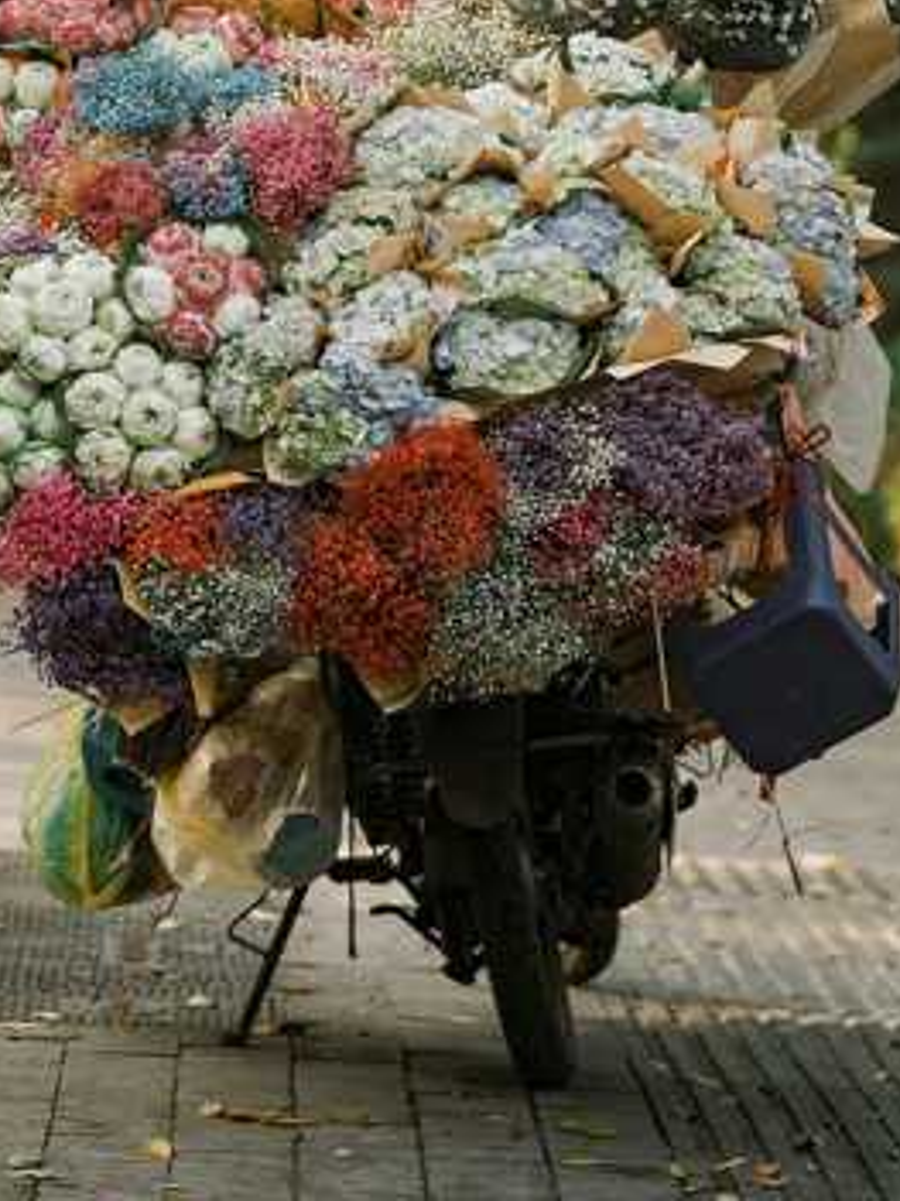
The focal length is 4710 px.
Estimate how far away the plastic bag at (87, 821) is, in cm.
762.1
